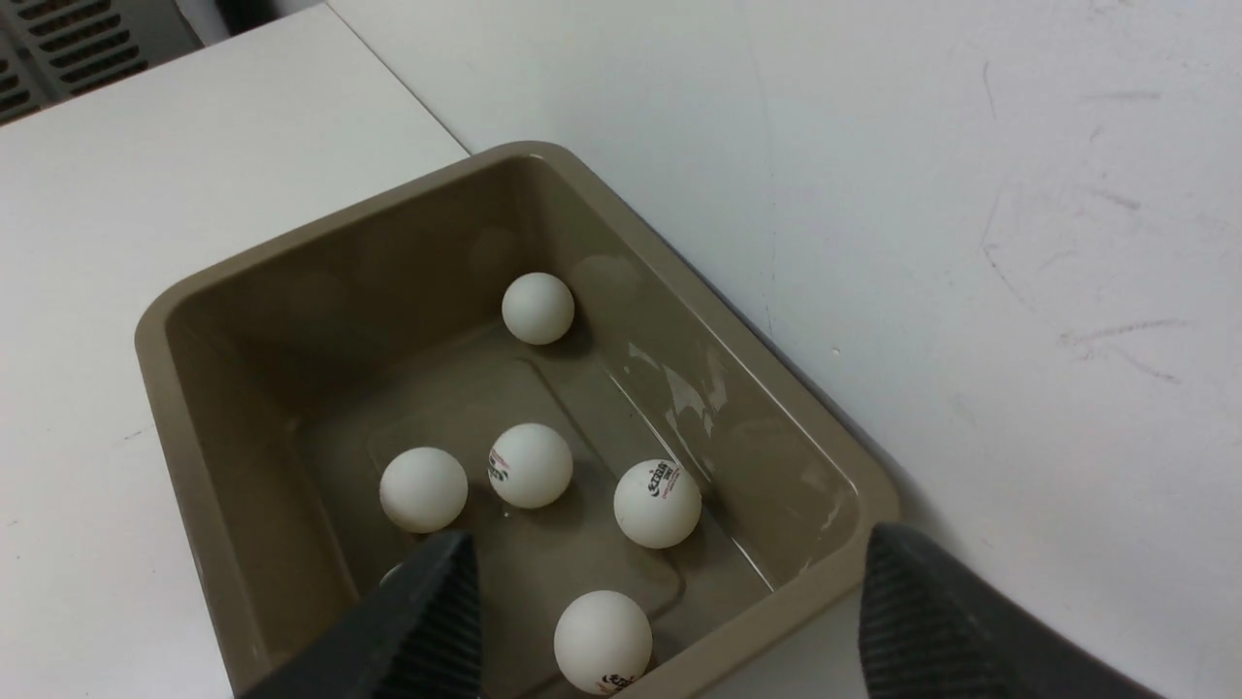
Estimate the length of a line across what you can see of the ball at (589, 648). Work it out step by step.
True size ≈ 3.9 cm
Endpoints: (558, 664), (646, 620)
Size in the image = √((646 − 558)² + (664 − 620)²) = 98 px
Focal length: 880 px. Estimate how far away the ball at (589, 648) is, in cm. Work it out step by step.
Distance = focal length × true size / size in the image = 880 × 3.9 / 98 = 35.0 cm
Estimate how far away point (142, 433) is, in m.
0.486
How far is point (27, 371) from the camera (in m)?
0.526
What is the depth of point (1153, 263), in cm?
19.6
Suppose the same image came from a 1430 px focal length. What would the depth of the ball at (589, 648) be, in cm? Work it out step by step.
Distance = focal length × true size / size in the image = 1430 × 3.9 / 98 = 56.9 cm
